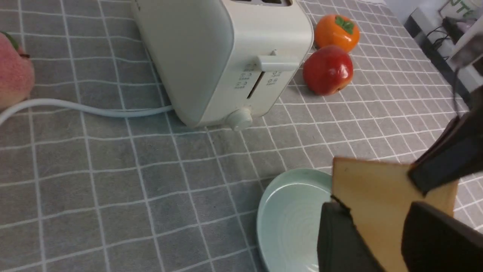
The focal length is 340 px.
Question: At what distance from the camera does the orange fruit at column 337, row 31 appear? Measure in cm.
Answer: 61.5

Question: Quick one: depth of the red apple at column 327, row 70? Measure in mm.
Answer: 533

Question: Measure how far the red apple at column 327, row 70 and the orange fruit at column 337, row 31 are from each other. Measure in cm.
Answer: 12.5

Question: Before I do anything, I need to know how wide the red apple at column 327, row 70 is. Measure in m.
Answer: 0.079

